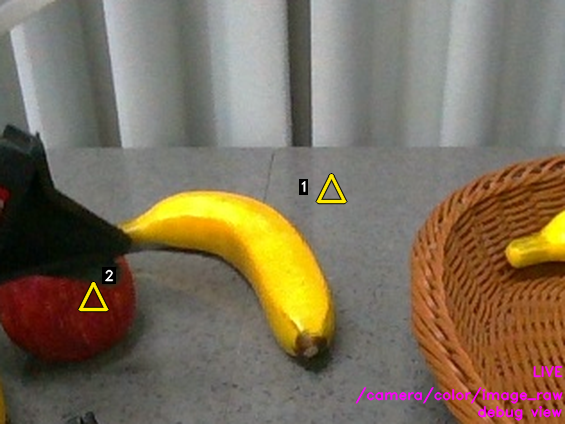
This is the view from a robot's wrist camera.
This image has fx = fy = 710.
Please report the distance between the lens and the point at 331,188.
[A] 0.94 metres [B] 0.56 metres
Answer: [B]
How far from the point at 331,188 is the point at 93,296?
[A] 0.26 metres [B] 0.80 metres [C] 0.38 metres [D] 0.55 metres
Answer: [A]
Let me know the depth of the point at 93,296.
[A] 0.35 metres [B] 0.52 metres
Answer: [A]
